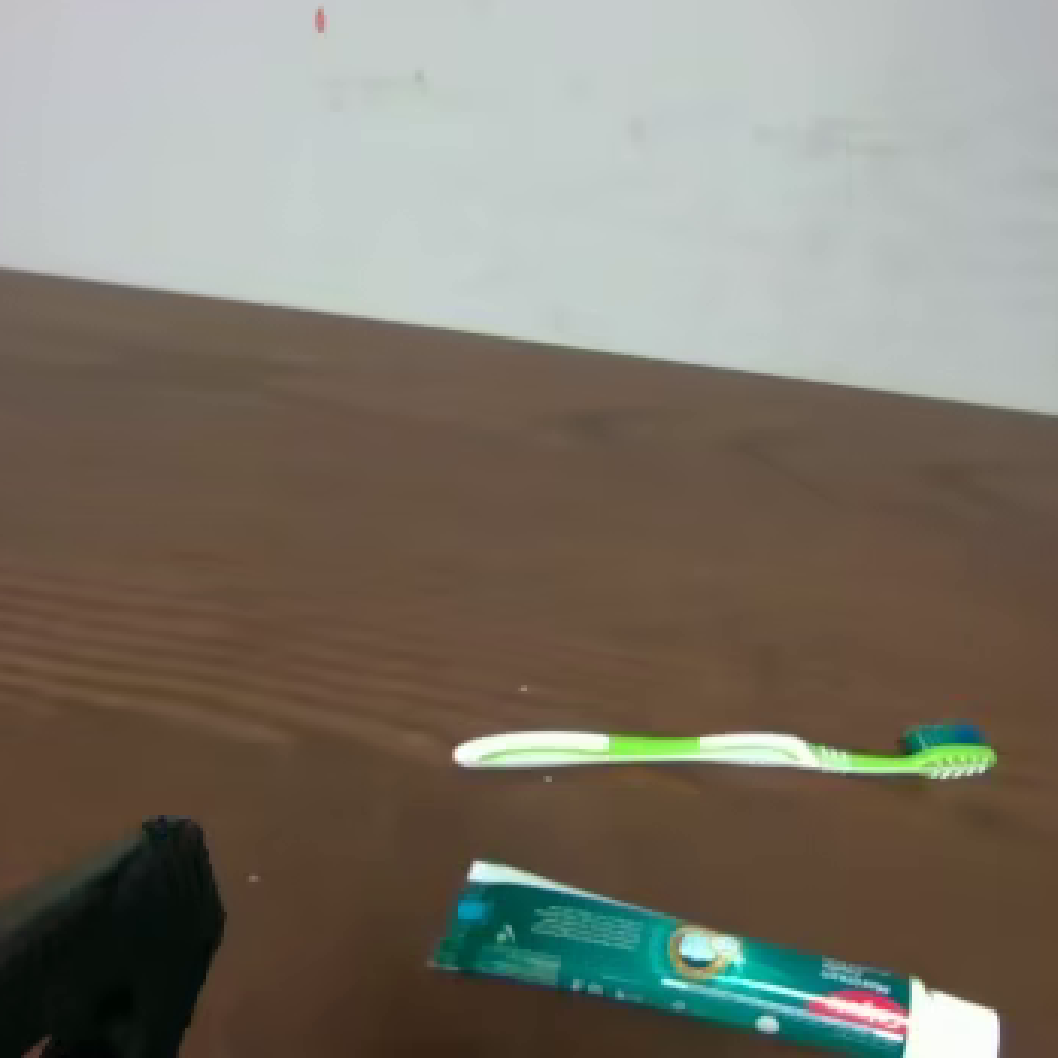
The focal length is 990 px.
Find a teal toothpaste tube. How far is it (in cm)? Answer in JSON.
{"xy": [547, 935], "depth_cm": 26.0}
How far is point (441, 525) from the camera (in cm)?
43.3
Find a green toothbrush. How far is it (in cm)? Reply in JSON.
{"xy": [950, 753], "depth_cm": 34.9}
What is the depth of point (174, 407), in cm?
48.5
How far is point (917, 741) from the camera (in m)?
0.35
